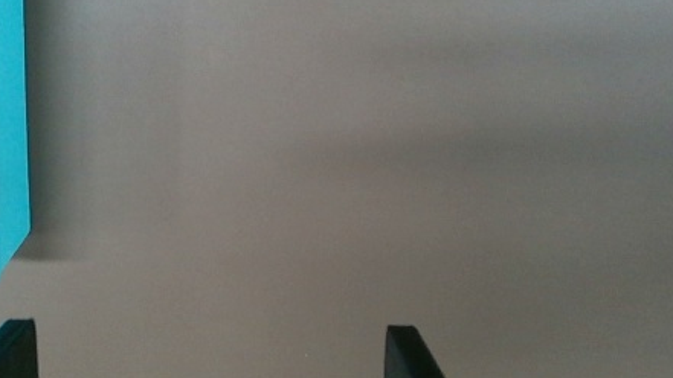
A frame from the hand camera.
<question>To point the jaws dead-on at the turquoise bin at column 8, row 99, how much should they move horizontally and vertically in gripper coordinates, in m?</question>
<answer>0.21 metres to the left, 0.06 metres up</answer>
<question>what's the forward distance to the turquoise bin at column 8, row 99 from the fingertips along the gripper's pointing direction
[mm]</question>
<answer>about 369 millimetres</answer>
